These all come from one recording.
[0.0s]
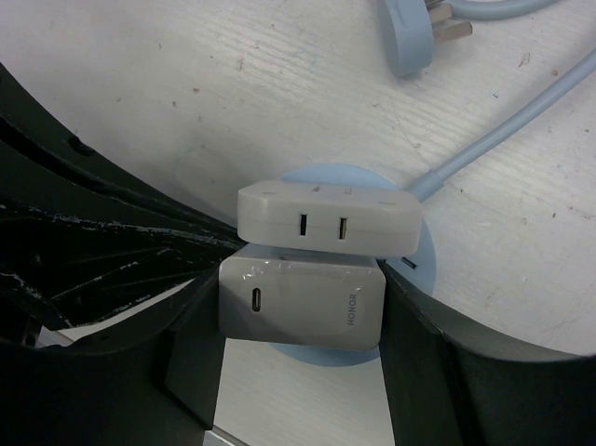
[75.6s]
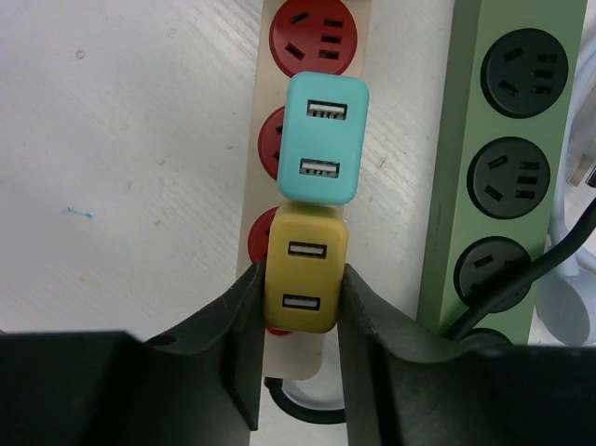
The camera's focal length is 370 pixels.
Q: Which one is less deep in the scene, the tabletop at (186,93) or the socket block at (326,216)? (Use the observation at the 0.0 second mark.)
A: the socket block
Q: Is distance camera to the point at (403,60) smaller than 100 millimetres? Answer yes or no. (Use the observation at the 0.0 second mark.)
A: no
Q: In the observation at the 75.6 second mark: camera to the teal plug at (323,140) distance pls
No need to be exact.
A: 115 millimetres
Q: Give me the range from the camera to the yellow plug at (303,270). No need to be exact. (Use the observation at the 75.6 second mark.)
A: 122 millimetres
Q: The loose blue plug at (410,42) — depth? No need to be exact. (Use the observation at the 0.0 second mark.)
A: 152 millimetres
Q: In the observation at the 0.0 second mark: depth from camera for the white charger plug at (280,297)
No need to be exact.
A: 120 millimetres
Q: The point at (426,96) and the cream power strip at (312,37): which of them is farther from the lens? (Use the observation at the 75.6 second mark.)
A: the point at (426,96)
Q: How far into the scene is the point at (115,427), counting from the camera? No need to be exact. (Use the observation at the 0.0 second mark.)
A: 65 millimetres
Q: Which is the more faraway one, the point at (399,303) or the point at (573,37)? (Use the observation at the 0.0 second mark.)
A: the point at (573,37)
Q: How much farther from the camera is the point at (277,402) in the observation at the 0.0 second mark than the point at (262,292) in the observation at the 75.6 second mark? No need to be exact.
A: 102 millimetres
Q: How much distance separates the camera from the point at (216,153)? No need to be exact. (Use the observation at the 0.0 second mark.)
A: 209 millimetres
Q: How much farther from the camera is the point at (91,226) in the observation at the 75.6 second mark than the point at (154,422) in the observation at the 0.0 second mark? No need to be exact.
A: 117 millimetres
